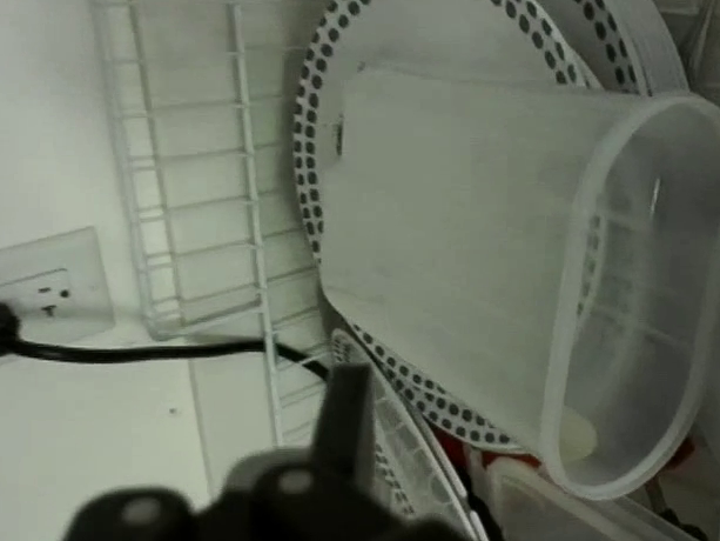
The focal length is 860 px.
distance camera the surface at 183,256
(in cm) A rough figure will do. 62 cm.
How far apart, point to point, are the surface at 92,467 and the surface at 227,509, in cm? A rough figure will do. 54 cm.
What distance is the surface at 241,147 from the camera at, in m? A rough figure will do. 0.63 m.
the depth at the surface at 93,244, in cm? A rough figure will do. 58 cm.
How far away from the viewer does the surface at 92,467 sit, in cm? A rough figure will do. 62 cm.
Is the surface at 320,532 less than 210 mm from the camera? Yes.
